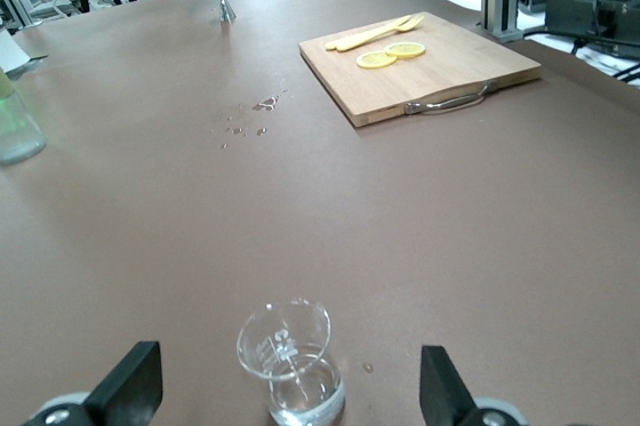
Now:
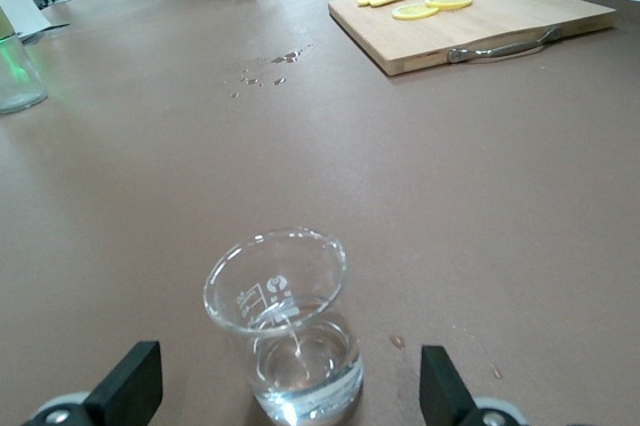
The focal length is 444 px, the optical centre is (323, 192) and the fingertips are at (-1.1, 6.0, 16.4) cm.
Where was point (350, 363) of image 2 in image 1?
[335, 386]
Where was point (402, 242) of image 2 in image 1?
[370, 288]
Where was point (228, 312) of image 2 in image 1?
[251, 360]
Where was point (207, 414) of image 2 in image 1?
out of view
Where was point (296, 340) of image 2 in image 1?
[295, 372]
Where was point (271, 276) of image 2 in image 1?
[277, 330]
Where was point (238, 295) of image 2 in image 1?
[256, 347]
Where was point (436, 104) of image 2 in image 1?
[395, 157]
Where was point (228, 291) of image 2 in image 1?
[248, 345]
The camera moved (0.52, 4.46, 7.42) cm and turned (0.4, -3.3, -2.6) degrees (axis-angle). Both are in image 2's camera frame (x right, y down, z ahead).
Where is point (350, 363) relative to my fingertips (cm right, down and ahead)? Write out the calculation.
Match in image 1: (335, 386)
Lens distortion: small
Corrected for the turn = (335, 386) rotated by (-0.4, 3.3, 2.6) degrees = (352, 391)
Parallax in y = 391 - 363 = 28 px
Pixels from centre = 391 - 192 = 199 px
Depth = (focal length · move down - pixels from centre · move ahead) / parallax = (444 · 4.46 - 199 · 7.42) / 28 = (1980.24 - 1476.58) / 28 = 503.66 / 28 = 18.0 cm
Right of the camera = (x - centre x) · depth / focal length = (350 - 323) · 18.0 / 444 = 1.1 cm
Down from the camera = (y - centre y) · depth / focal length = (363 - 192) · 18.0 / 444 = 6.9 cm
From the fingertips = (right, down, depth) - fingertips = (1.1, 6.9, 18.0) - (-1.1, 6.0, 16.4) = (2.2, 0.9, 1.6) cm
Is that point where the fingertips would close? maybe
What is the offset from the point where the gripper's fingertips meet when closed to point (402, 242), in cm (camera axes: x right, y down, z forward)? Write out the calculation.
Match in image 1: (370, 288)
Lens distortion: small
Corrected for the turn = (370, 288) rotated by (-0.4, 3.3, 2.6) degrees = (392, 295)
Parallax in y = 295 - 242 = 53 px
Pixels from centre = 295 - 192 = 103 px
Depth = (focal length · move down - pixels from centre · move ahead) / parallax = (444 · 4.46 - 103 · 7.42) / 53 = (1980.24 - 764.26) / 53 = 1215.98 / 53 = 22.9 cm
Right of the camera = (x - centre x) · depth / focal length = (402 - 323) · 22.9 / 444 = 4.1 cm
Down from the camera = (y - centre y) · depth / focal length = (242 - 192) · 22.9 / 444 = 2.6 cm
From the fingertips = (right, down, depth) - fingertips = (4.1, 2.6, 22.9) - (-1.1, 6.0, 16.4) = (5.2, -3.4, 6.5) cm
Is that point where the fingertips would close? no
